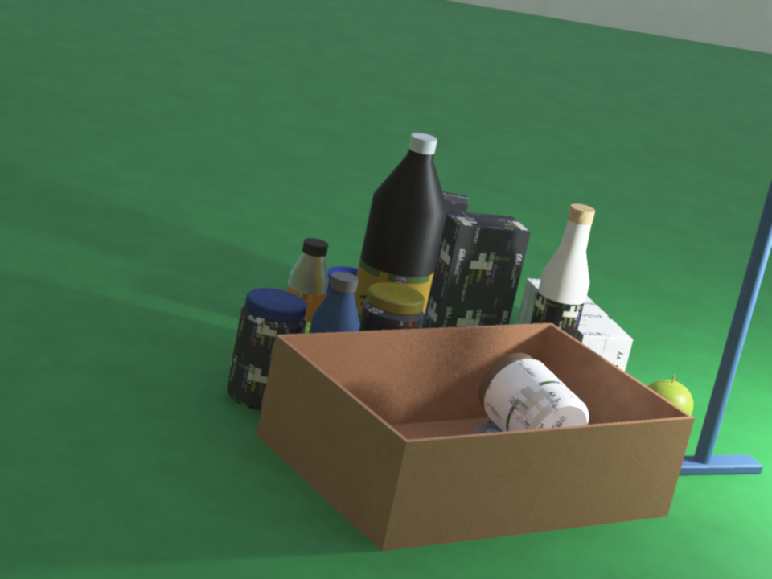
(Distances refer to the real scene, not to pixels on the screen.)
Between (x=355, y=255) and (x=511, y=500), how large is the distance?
0.836 m

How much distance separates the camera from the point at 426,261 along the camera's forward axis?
2191 millimetres

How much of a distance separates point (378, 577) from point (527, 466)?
21.4 cm

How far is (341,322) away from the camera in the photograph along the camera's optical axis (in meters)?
2.082

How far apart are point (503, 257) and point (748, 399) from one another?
0.386m

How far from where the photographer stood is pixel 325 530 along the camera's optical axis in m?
1.889

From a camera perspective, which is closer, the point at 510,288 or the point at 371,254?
the point at 371,254

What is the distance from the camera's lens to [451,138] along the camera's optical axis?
11.330 ft

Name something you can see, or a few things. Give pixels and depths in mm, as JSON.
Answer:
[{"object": "box", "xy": [476, 271], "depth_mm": 2386}]

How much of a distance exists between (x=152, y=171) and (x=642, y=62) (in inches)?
74.78

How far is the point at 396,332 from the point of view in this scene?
2.113 m

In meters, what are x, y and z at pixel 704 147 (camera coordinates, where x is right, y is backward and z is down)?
(0.638, -3.793, -0.284)

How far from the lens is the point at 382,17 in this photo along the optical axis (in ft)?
14.361

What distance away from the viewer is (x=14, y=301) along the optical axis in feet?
7.514

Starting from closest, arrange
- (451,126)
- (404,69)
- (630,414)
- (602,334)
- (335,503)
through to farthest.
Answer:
1. (335,503)
2. (630,414)
3. (602,334)
4. (451,126)
5. (404,69)

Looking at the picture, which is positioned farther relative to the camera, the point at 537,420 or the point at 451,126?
the point at 451,126

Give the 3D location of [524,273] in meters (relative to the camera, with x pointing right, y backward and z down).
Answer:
(0.204, -2.793, -0.023)

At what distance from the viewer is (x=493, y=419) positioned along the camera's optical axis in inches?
82.63
